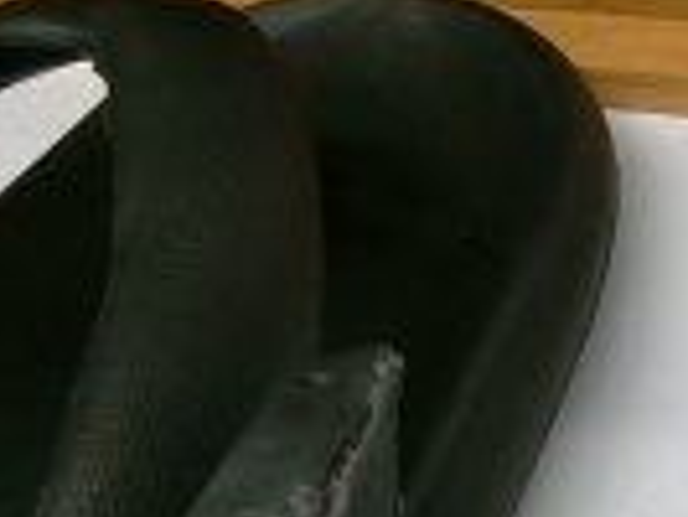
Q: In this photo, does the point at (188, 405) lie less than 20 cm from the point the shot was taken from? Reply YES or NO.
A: YES.
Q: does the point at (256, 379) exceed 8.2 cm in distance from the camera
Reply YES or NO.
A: YES.
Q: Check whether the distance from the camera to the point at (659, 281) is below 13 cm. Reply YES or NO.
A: NO.
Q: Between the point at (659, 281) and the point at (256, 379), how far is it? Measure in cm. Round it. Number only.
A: 9
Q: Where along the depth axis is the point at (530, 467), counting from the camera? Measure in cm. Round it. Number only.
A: 15
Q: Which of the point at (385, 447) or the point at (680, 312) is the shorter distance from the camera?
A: point at (385, 447)
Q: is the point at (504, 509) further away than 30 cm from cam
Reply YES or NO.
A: NO.
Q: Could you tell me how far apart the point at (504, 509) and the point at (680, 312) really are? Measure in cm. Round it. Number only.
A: 5
